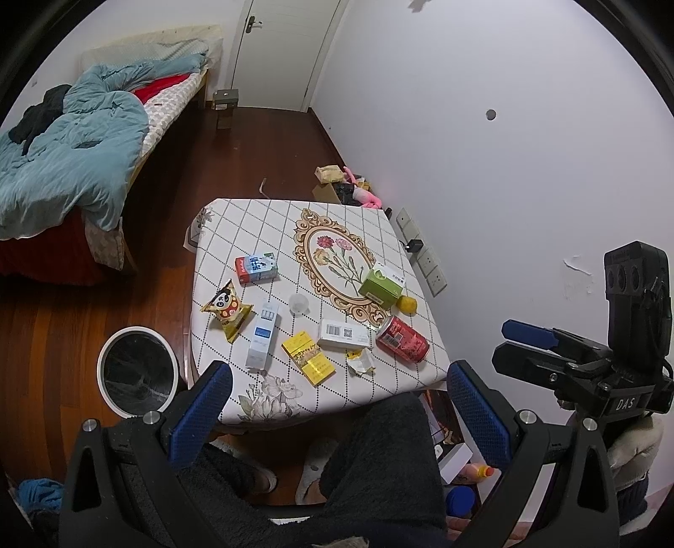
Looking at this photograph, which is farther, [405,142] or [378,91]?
[378,91]

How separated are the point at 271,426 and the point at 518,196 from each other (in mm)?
901

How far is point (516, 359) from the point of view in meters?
0.114

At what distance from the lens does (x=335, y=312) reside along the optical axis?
1.839 ft

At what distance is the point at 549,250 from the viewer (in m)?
0.559

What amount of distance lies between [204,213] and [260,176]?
37.86 inches

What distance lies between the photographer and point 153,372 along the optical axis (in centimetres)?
62.5

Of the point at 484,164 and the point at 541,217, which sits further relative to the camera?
the point at 484,164

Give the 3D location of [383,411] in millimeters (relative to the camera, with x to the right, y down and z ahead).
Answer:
(87, 246, 459)

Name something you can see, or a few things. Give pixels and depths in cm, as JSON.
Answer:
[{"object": "yellow box", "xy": [308, 357], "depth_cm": 46.9}, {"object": "red can", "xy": [402, 340], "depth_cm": 50.6}, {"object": "crumpled wrapper", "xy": [359, 363], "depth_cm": 49.8}, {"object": "small milk carton", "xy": [255, 267], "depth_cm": 51.8}, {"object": "counter", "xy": [235, 222], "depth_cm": 60.9}, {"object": "panda snack bag", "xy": [226, 310], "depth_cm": 43.2}]

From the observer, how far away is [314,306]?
0.552 meters

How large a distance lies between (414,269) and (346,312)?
0.654m

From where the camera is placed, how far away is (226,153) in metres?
1.470

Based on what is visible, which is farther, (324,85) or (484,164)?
(324,85)

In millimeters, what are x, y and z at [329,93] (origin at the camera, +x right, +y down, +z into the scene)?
(-87, -1693, 1820)

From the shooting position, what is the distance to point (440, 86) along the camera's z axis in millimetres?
800

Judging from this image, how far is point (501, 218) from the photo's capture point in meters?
0.702

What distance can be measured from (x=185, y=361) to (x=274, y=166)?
1.307 metres
